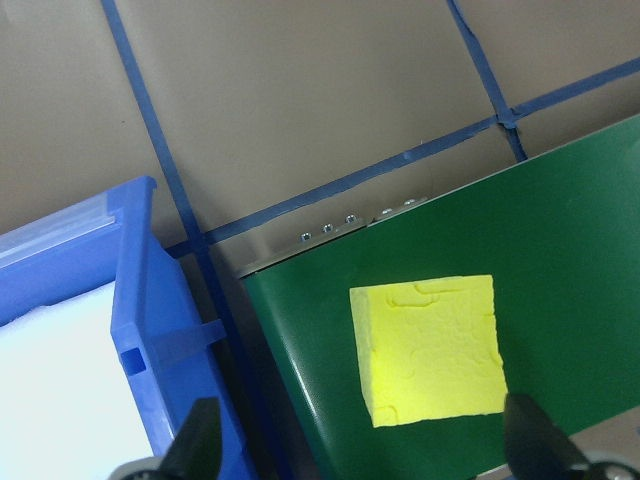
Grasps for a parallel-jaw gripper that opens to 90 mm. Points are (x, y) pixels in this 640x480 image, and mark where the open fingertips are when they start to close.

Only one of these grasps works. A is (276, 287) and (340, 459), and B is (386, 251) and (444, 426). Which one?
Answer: B

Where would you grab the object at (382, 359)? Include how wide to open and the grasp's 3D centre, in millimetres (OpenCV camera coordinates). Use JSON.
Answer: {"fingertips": [[339, 345], [502, 332]], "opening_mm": 75, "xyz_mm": [44, 45, 212]}

